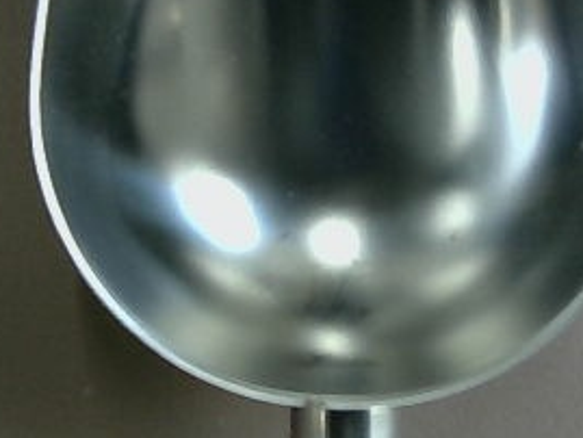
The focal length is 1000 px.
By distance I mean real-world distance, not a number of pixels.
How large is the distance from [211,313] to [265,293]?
10 mm

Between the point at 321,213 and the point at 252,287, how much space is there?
0.69 inches

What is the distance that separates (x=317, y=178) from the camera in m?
0.175

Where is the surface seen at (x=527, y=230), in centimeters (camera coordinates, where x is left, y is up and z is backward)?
(-4.2, -0.2, -17.7)

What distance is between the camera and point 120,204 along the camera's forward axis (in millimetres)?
173

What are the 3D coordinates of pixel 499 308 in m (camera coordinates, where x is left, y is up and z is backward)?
(-0.037, -0.016, -0.177)

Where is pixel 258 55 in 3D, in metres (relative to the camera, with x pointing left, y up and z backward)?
(0.006, 0.028, -0.172)

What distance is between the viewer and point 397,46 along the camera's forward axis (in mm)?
172

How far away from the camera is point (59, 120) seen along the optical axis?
0.167m

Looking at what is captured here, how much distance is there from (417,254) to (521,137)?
0.090 ft

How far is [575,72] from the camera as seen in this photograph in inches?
6.95

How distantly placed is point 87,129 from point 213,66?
0.94 inches

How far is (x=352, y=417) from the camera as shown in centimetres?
18.2

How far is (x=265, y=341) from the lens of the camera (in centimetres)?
17.2

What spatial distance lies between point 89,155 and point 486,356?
0.077 m

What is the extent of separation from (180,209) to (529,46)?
0.067 meters

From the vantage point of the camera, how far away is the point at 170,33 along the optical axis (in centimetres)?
17.0

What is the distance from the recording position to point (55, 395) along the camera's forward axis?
195 mm
